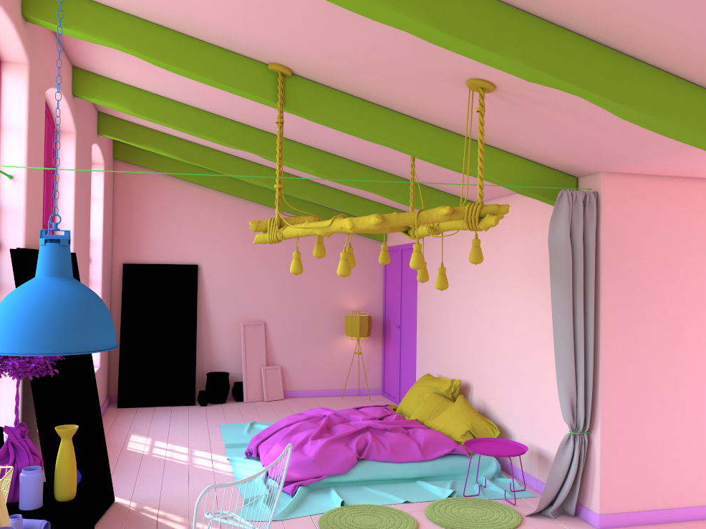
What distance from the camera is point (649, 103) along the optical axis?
3395mm

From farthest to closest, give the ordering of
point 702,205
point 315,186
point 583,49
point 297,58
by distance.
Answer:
1. point 315,186
2. point 702,205
3. point 297,58
4. point 583,49

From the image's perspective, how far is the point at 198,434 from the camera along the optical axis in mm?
8056

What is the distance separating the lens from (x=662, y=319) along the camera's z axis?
5391 millimetres

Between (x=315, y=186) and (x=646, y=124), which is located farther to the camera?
(x=315, y=186)

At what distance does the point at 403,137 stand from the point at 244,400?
6.26m

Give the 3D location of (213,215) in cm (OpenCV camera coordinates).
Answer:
(-228, -81, 1037)

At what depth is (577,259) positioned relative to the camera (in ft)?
17.3

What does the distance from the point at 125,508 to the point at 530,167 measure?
14.9 ft

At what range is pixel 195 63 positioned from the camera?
4784 mm

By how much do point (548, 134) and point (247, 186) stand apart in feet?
21.2

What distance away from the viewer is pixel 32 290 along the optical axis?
2559 millimetres

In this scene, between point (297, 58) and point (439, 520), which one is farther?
point (439, 520)

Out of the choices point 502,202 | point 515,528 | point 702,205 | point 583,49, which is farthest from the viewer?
point 502,202

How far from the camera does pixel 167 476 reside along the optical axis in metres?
6.34

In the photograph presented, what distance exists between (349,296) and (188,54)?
6.62 m

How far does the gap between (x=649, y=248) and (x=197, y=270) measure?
7.03 metres

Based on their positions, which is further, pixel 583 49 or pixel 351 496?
pixel 351 496

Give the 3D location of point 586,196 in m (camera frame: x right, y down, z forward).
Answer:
(1.94, -0.57, 5.32)

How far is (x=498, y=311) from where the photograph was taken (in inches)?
274

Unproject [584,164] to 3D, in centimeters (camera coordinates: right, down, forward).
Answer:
(189, -82, 521)

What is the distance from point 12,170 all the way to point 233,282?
19.1 feet

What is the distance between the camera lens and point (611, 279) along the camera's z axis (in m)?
5.27
